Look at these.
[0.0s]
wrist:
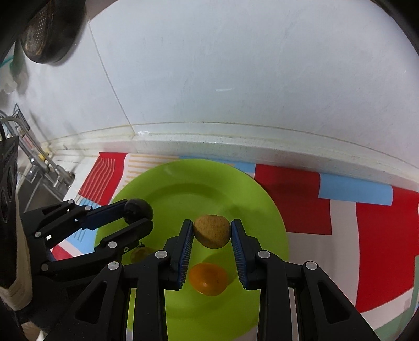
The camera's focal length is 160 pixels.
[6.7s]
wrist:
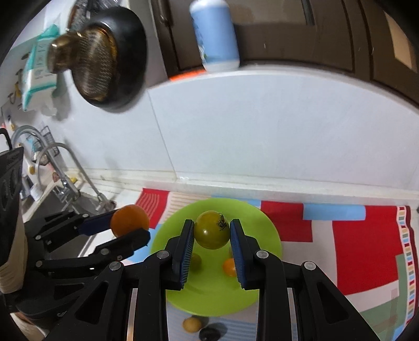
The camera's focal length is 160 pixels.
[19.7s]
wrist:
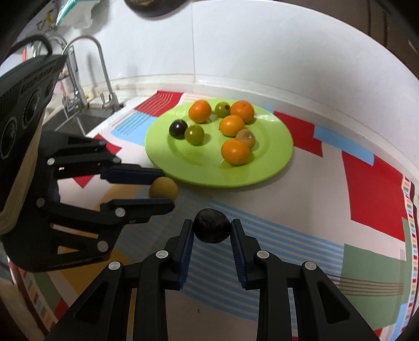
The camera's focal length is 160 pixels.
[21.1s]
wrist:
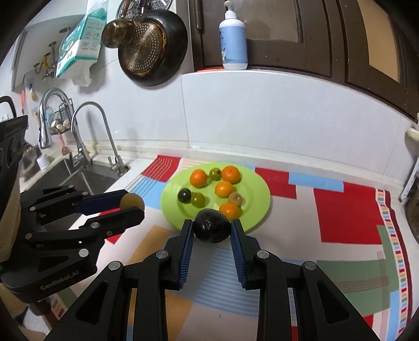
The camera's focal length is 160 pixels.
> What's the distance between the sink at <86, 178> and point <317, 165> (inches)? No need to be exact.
29
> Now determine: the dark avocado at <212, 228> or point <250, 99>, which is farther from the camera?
point <250, 99>
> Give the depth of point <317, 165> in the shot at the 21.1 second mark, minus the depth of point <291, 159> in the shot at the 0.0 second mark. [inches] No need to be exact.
6
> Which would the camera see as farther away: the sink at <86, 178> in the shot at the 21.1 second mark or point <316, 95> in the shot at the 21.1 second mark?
sink at <86, 178> in the shot at the 21.1 second mark
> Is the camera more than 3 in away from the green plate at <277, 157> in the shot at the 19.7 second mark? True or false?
True.
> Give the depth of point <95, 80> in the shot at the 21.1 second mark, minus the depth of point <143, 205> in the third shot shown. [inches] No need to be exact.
11
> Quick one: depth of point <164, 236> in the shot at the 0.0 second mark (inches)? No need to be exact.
7
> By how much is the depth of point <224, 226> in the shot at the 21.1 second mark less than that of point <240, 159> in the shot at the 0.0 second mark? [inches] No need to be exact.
4
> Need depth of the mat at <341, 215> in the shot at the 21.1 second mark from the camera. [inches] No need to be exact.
10
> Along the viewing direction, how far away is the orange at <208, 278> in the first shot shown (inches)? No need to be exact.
4
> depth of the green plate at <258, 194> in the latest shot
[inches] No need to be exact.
12
